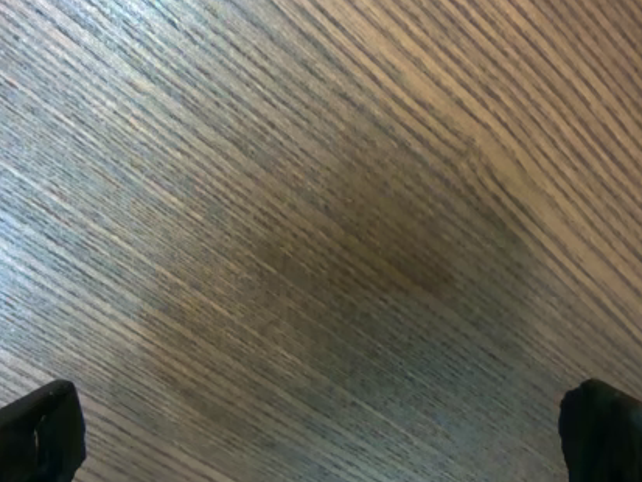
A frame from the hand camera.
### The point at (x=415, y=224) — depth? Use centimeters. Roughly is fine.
12 cm or so.

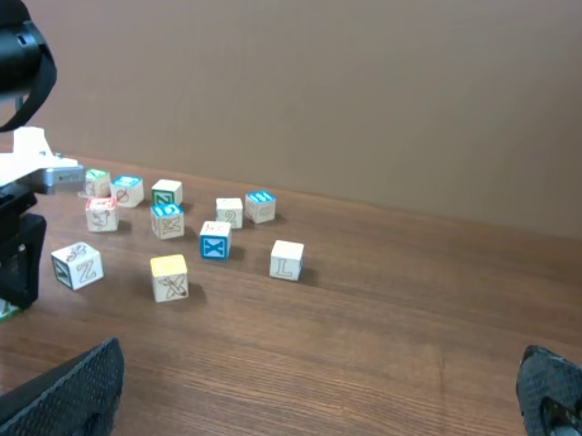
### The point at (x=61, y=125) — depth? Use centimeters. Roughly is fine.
69 cm or so.

